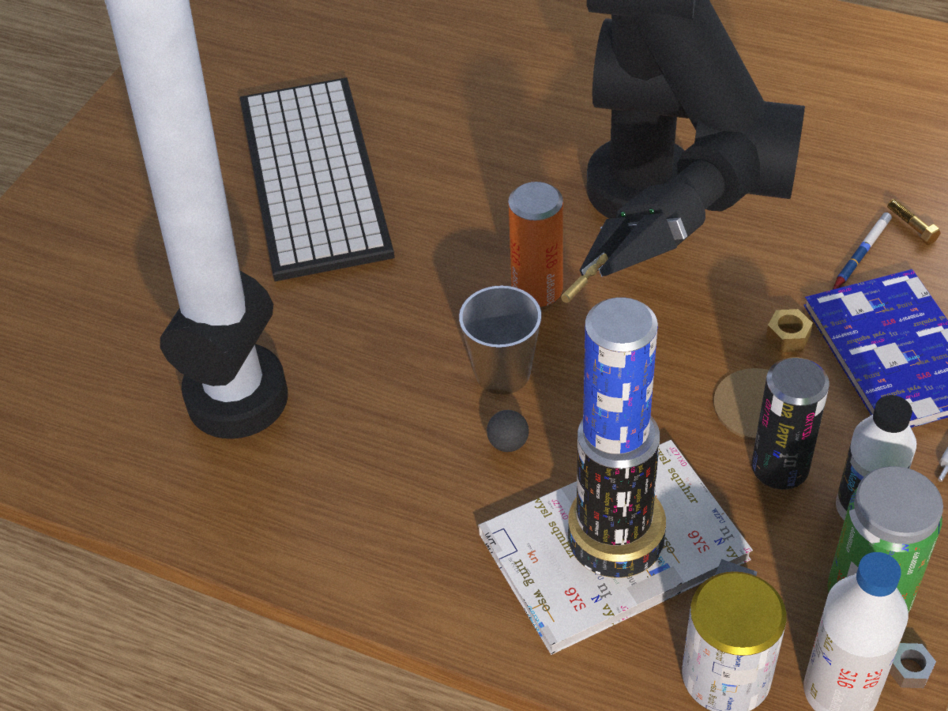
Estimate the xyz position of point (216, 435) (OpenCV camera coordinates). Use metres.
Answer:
(-0.248, 0.077, 1.372)

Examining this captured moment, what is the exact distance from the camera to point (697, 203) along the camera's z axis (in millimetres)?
1272

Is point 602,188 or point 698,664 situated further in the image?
point 602,188

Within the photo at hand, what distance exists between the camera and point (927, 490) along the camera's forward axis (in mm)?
1129

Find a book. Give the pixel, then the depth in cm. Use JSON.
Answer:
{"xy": [589, 596], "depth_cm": 122.8}

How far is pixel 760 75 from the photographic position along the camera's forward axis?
1.691m

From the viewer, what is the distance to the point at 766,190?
1.358 meters

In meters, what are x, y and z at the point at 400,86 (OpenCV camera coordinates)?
(-0.089, -0.323, 1.708)

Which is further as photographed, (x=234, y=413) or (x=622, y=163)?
(x=622, y=163)

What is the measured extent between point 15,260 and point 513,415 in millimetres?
600

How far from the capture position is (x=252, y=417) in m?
1.355

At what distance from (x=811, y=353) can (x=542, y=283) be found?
27.7cm

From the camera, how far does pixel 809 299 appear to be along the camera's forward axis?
144.1 cm

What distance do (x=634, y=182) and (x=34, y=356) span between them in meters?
0.652

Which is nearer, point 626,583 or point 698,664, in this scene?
point 698,664

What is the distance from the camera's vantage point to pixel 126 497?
1.338 meters

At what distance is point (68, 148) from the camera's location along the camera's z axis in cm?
166.3

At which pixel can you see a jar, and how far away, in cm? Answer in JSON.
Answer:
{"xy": [890, 526], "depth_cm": 110.9}

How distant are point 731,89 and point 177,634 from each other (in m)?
1.225
